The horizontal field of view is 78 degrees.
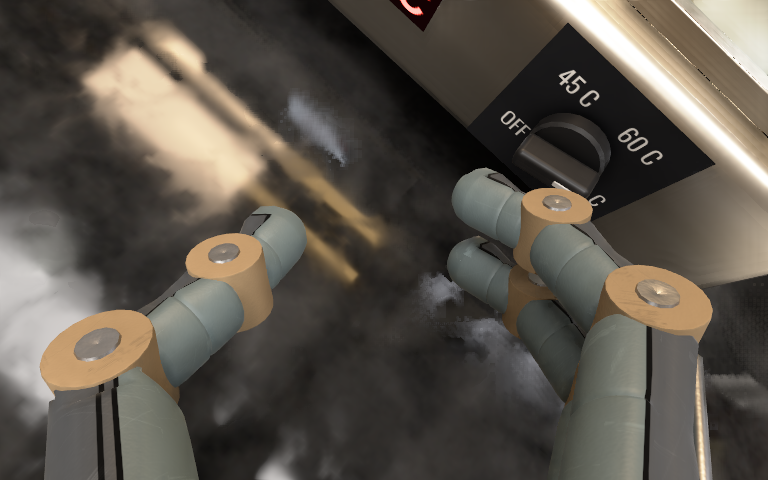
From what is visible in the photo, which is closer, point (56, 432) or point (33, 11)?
point (56, 432)

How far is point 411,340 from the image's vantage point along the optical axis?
25.2 cm

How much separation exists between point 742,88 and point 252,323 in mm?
204

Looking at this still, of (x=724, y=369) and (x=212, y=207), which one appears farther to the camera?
(x=724, y=369)

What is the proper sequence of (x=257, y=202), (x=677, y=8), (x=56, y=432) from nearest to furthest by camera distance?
(x=56, y=432), (x=677, y=8), (x=257, y=202)

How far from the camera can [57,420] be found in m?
0.067

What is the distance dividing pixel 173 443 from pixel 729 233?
0.780ft

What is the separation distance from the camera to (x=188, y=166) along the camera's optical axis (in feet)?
0.787

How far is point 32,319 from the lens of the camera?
19.9 centimetres

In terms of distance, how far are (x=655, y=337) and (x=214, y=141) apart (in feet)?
0.759

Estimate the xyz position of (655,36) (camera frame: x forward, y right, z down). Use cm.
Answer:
(19.2, 11.0, -8.2)

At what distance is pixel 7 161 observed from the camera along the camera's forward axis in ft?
0.700

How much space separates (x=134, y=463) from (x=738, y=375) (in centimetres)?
38.3

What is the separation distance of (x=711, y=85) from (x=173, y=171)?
0.244 m

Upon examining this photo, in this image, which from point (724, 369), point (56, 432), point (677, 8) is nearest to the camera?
point (56, 432)

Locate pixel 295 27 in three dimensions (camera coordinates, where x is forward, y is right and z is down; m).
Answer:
(0.287, -0.053, -0.128)

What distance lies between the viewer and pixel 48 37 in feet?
0.774

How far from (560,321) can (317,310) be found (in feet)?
0.530

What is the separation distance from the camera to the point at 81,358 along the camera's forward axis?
0.075 m

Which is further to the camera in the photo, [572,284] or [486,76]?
[486,76]

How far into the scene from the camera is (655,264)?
0.252 meters

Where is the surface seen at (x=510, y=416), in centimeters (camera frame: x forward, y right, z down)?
(25.8, 6.9, 9.6)

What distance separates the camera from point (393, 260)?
10.32 inches
